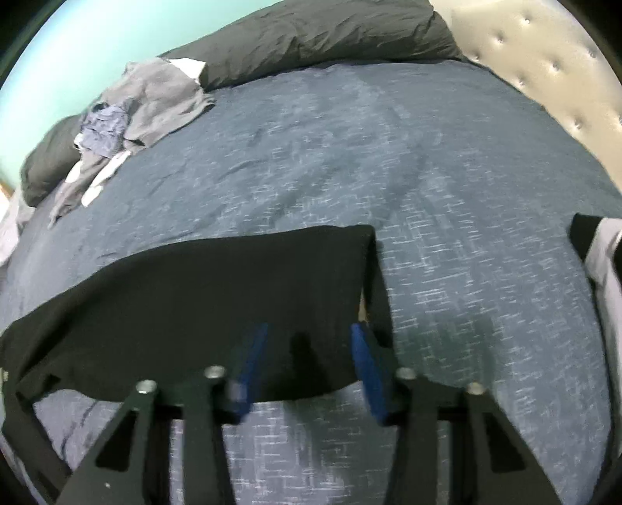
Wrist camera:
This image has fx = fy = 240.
distance from camera to pixel [503, 333]? Round it. Use a full sentence.
From where the picture was taken, pixel [503, 333] is about 12 cm away.

Answer this for the image: pixel [120, 291] closer to the camera than pixel [145, 140]? Reply YES or NO.
YES

Guess how far pixel [461, 352] is from the lens. Round it. Use a full sentence.
Judging by eye, pixel [461, 352] is 13 cm from the camera.

For this image, determine the depth of pixel [514, 253]. Round it. Use a full sentence.
The camera sees pixel [514, 253] at a depth of 15 cm.

Could you work out the distance between pixel [154, 312] and pixel [120, 291]? Round it. Use a full sentence.
The distance from pixel [154, 312] to pixel [120, 291] is 6 cm.

Judging from the image, how far is pixel [461, 352] from pixel [176, 309]? Round it. Use a full sentence.
The distance separating pixel [461, 352] and pixel [176, 309] is roughly 20 cm.

Tell me how far into the scene pixel [176, 309] sits, measured from the camera. Round it. Use a full sentence.
Pixel [176, 309] lies at roughly 16 cm from the camera.

What's the z-distance of pixel [154, 312] from the camera? Round it. Use a full sentence.
Measured from the camera, pixel [154, 312] is 16 cm away.

